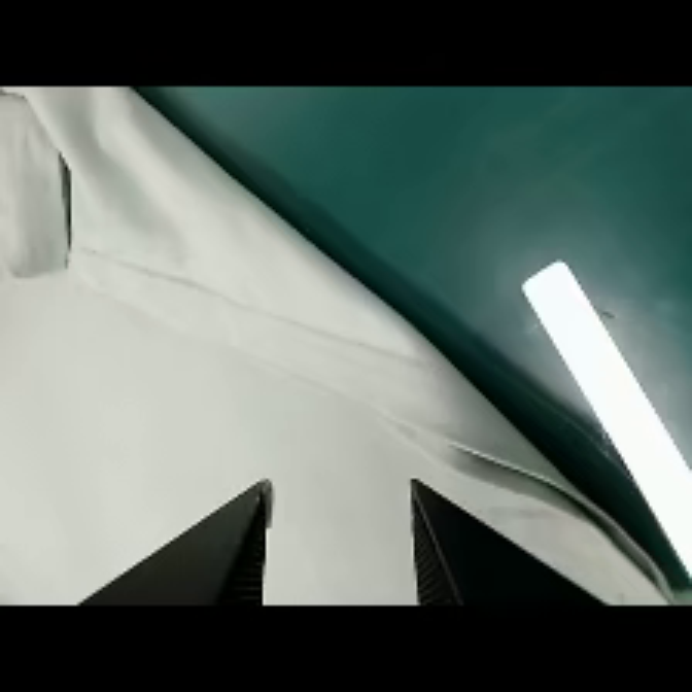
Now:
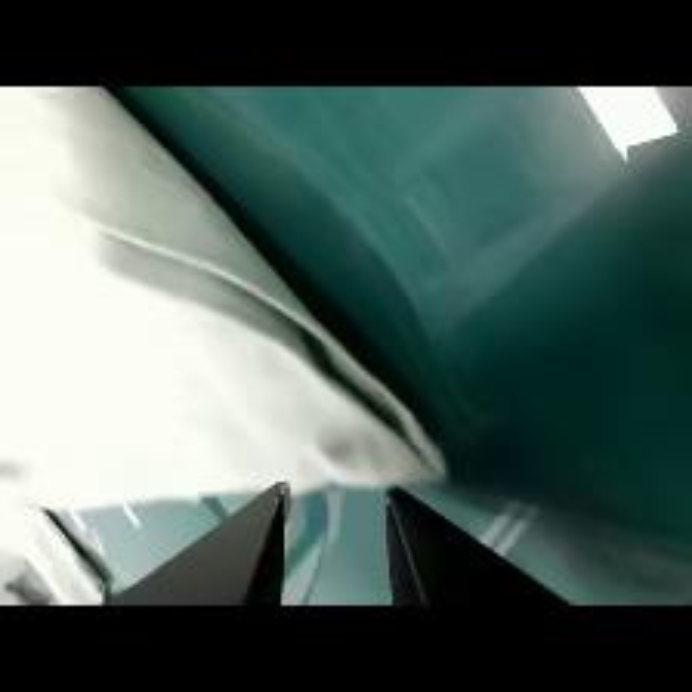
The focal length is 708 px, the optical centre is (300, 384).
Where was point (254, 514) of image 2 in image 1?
on the gripper
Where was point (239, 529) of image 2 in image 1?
on the gripper
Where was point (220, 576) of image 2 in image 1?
on the gripper
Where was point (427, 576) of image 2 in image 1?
on the gripper
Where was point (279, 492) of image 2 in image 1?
on the gripper
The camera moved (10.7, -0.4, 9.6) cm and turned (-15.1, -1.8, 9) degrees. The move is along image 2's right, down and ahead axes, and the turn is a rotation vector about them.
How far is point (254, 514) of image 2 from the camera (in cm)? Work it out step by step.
Same point in image 1: it moves with the camera, so can't triangulate
Estimated depth ≈ 17.1 cm
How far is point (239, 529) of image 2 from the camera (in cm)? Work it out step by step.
Same point in image 1: it moves with the camera, so can't triangulate
Estimated depth ≈ 16.2 cm
